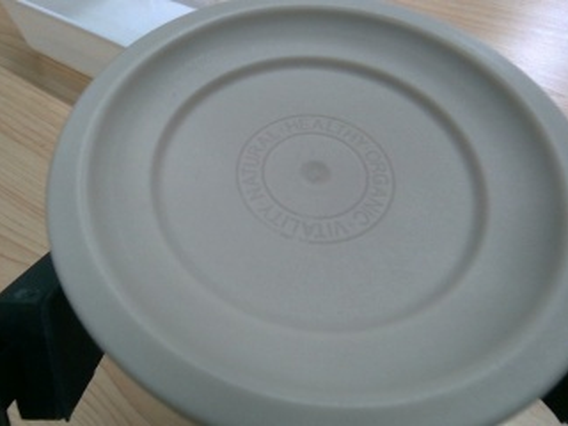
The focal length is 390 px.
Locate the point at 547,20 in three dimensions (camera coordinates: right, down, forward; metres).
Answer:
(0.205, -0.151, 0.314)

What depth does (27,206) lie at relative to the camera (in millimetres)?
192

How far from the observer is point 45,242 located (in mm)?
181

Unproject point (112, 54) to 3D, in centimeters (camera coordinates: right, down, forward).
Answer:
(-9.3, -8.6, 20.3)

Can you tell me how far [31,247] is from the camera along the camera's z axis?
17.9 cm

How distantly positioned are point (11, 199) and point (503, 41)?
0.345 metres

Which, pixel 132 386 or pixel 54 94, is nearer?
pixel 132 386

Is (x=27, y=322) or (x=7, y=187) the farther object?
(x=7, y=187)

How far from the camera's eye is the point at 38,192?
0.649ft

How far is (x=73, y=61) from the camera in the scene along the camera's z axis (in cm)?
23.7

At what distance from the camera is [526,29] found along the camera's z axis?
30.6 centimetres

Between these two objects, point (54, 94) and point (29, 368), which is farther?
point (54, 94)

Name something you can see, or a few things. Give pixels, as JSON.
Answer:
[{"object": "ringed lid", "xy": [318, 178]}]

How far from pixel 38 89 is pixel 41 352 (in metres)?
0.245

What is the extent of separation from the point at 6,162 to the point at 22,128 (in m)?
0.028

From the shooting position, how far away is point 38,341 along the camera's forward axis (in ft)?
0.214

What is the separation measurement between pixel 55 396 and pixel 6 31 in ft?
1.100

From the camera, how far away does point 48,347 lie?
0.215 feet
